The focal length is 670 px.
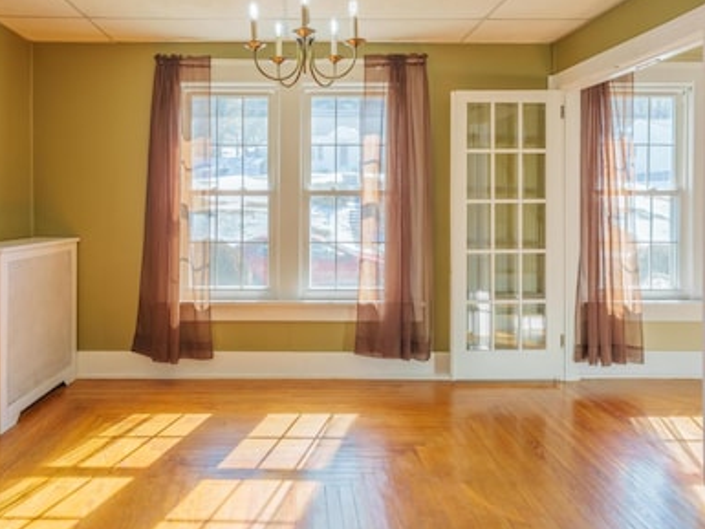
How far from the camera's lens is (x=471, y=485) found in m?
3.27

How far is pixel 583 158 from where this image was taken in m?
5.32

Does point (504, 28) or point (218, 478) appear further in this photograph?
point (504, 28)

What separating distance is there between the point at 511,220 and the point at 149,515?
11.4ft

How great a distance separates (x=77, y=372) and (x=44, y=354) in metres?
0.63

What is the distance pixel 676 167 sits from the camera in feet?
19.0

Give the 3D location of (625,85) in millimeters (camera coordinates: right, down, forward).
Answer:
(2135, -1417, 5418)

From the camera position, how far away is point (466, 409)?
4.54 metres

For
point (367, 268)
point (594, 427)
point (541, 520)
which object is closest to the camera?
point (541, 520)

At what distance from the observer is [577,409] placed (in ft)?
15.1

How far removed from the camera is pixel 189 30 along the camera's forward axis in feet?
15.1

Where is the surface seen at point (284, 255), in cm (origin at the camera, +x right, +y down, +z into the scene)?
(-54, -7, 516)

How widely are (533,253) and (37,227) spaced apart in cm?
384

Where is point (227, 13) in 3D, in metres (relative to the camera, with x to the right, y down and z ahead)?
(-0.81, -1.62, 4.22)

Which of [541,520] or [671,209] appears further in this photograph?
[671,209]

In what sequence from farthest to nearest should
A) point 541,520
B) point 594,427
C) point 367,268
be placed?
point 367,268 → point 594,427 → point 541,520

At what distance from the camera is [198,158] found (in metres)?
4.96

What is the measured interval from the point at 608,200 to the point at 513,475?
2720 millimetres

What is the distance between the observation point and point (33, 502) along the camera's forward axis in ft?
9.51

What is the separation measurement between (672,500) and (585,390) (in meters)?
1.88

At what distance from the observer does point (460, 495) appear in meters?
3.15

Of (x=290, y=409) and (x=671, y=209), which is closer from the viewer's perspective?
(x=290, y=409)

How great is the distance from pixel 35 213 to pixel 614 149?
452 centimetres
